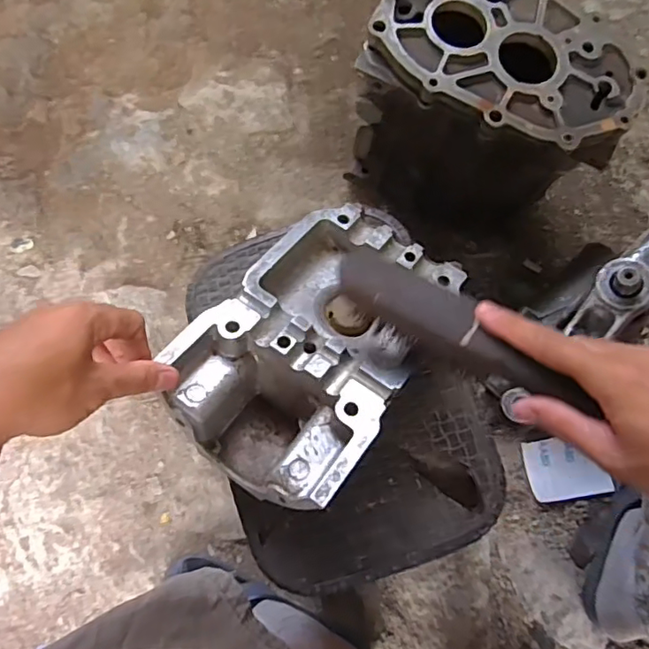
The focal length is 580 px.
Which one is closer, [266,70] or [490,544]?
[490,544]

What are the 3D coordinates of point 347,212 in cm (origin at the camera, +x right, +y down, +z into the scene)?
(1.8, -8.8, 46.0)

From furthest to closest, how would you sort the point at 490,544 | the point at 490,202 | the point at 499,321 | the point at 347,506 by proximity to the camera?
the point at 490,202
the point at 490,544
the point at 347,506
the point at 499,321

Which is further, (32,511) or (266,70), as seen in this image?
(266,70)

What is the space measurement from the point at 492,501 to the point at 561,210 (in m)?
0.552

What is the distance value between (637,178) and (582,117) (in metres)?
0.278

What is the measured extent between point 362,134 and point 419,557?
47.2 centimetres

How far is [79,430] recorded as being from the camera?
2.435ft

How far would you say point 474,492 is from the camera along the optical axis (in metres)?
0.426

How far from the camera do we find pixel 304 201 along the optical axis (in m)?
0.806

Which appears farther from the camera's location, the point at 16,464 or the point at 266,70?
the point at 266,70

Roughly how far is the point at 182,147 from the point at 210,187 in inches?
2.97

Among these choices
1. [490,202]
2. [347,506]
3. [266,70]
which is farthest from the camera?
[266,70]

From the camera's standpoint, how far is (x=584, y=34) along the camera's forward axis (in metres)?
0.588

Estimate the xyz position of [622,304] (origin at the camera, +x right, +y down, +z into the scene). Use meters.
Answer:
(0.246, -0.016, 0.483)

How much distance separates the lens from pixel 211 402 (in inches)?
15.43

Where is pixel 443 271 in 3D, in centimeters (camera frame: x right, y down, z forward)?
(9.0, -4.0, 44.4)

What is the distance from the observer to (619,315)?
18.98 inches

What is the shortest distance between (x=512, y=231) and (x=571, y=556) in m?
0.405

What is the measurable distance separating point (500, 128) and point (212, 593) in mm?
505

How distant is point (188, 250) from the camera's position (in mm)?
806

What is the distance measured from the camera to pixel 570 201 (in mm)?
833

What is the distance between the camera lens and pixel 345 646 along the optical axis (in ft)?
1.970
